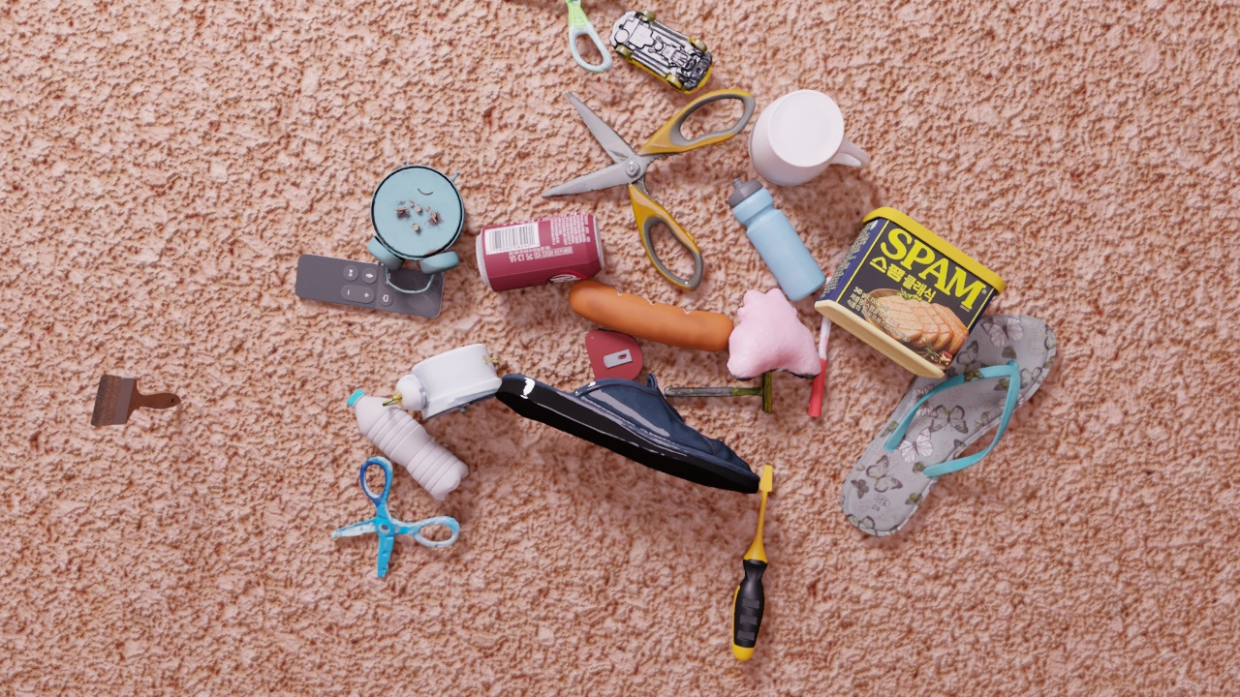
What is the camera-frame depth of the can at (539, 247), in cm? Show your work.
Edges: (477, 261), (601, 243)
Actual size across the view ~ 12.0 cm
Size in pixels = sqrt((601 - 477)**2 + (261 - 243)**2) = 125 px
Focal length ~ 890 px
Distance = focal length * actual size / size in pixels = 890 * 12.0 / 125 = 85.4 cm
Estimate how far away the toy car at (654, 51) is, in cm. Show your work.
Edges: (615, 21), (709, 76)
Actual size across the view ~ 10.4 cm
Size in pixels = sqrt((709 - 615)**2 + (76 - 21)**2) = 109 px
Distance = focal length * actual size / size in pixels = 890 * 10.4 / 109 = 84.9 cm
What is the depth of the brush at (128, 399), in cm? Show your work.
Edges: (97, 392), (179, 403)
Actual size across the view ~ 7.7 cm
Size in pixels = sqrt((179 - 97)**2 + (403 - 392)**2) = 83 px
Distance = focal length * actual size / size in pixels = 890 * 7.7 / 83 = 82.6 cm
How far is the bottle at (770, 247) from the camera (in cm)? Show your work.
Edges: (734, 180), (810, 294)
Actual size across the view ~ 13.2 cm
Size in pixels = sqrt((810 - 734)**2 + (294 - 180)**2) = 137 px
Distance = focal length * actual size / size in pixels = 890 * 13.2 / 137 = 85.8 cm
